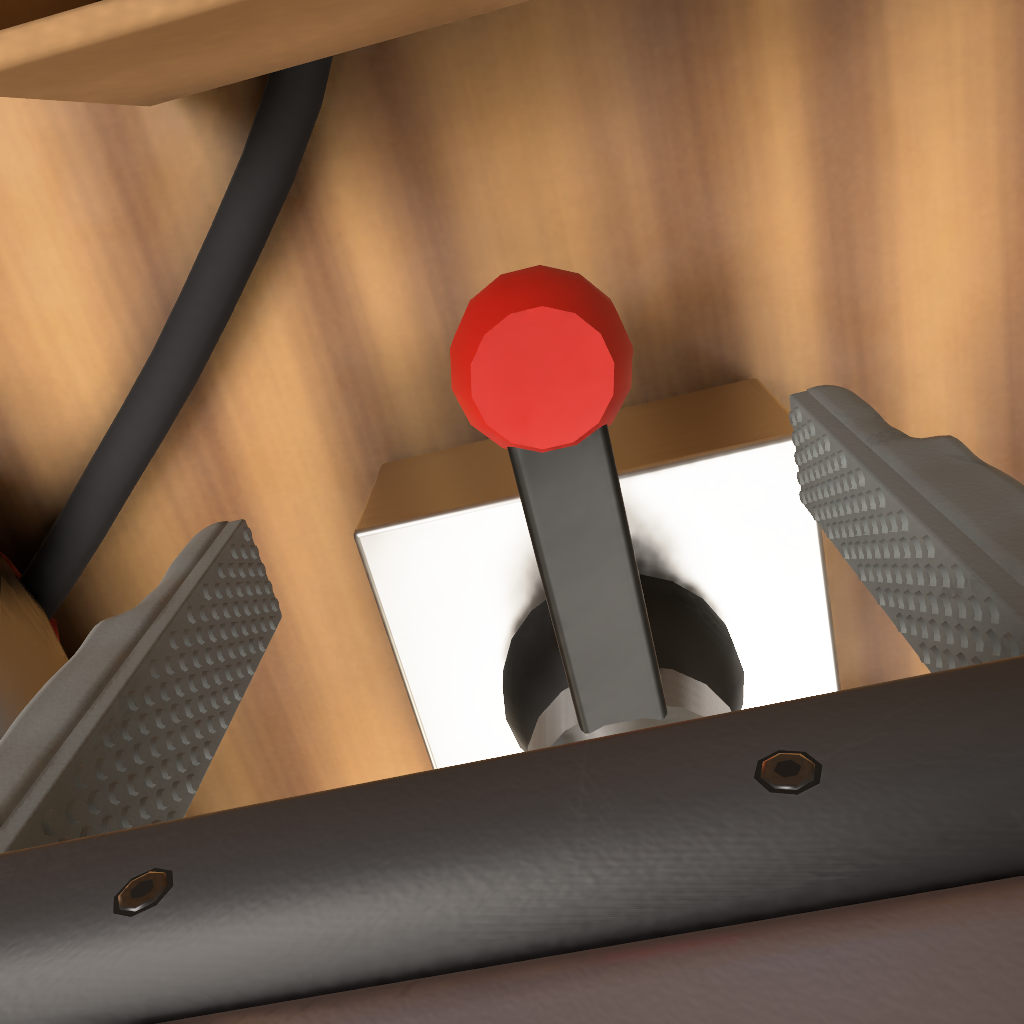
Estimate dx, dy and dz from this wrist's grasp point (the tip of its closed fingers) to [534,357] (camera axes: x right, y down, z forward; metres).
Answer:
(0.002, -0.025, -0.038)

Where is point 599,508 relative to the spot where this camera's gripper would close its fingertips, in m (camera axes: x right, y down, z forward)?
(0.014, 0.000, -0.023)

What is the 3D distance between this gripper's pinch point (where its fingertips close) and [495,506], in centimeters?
2.9

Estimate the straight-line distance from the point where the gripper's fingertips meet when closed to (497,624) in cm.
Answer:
5.0

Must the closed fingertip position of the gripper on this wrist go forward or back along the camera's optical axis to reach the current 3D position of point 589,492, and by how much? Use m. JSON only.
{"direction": "back", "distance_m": 0.025}

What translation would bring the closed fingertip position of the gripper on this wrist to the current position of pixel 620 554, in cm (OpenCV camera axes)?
(1.8, 0.8, -2.0)

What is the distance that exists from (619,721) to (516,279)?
8.8 cm

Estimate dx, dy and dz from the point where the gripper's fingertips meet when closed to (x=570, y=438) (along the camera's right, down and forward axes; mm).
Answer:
(8, -12, -33)

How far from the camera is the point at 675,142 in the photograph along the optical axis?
23.1 cm

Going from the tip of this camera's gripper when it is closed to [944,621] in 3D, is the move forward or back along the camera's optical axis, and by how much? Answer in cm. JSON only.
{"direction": "back", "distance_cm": 6.9}

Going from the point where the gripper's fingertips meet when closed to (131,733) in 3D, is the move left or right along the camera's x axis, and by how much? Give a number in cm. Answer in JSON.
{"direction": "left", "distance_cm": 5.6}

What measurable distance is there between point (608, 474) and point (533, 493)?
1.4 cm

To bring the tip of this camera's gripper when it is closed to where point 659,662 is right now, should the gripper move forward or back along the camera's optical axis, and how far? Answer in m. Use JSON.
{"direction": "forward", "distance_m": 0.021}

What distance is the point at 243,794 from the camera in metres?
0.31

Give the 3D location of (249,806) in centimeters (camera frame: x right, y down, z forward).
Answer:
(-2.3, 2.5, 7.8)

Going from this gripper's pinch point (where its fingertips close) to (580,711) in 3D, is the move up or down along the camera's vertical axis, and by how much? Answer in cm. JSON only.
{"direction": "down", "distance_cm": 4.0}

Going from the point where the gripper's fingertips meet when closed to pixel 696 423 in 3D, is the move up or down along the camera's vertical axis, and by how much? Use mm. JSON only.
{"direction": "up", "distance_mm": 22}

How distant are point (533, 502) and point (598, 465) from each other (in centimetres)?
1.3

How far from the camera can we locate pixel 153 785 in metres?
0.13

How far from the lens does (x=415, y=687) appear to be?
0.23m
